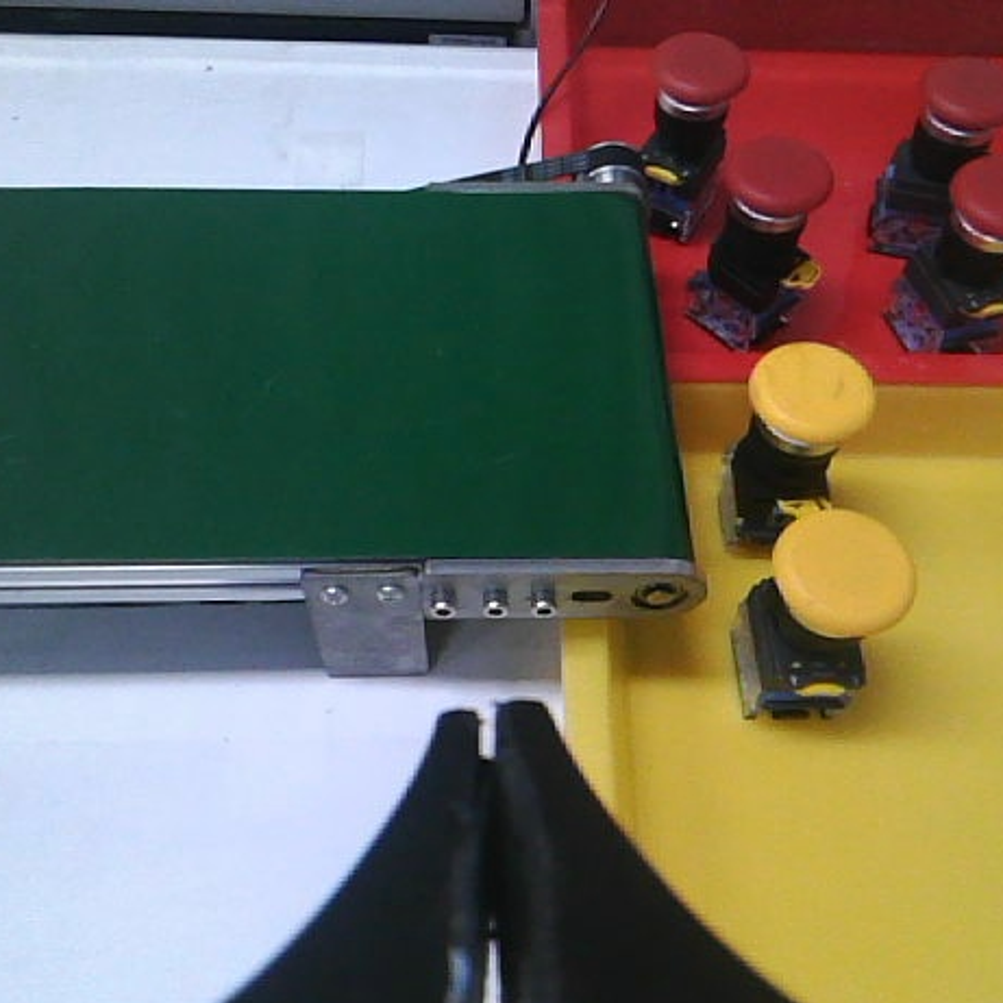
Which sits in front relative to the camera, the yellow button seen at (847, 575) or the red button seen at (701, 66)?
yellow button
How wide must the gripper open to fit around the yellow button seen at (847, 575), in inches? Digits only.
1.5
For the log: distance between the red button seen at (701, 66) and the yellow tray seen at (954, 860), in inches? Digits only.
11.4
